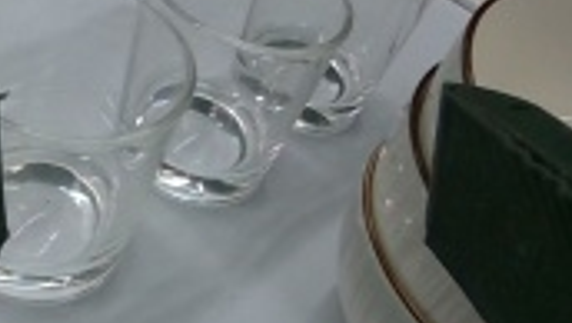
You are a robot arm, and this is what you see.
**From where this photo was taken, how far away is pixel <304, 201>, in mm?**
309 mm

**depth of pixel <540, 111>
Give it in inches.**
3.8 in

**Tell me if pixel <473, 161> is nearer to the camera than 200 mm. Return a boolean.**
true

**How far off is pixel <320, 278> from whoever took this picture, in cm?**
28.6 cm

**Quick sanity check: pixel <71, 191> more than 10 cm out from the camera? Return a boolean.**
true

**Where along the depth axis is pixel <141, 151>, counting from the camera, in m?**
0.193 m

